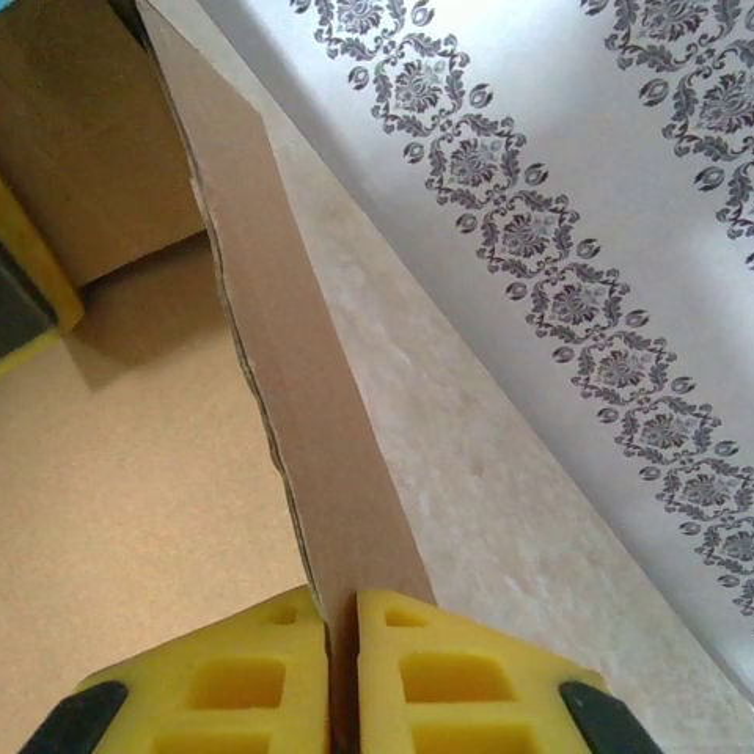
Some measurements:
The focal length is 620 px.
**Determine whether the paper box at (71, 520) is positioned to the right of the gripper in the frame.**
no

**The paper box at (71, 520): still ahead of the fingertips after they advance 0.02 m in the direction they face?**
yes

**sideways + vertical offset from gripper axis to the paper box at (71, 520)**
left 0.064 m / down 0.022 m

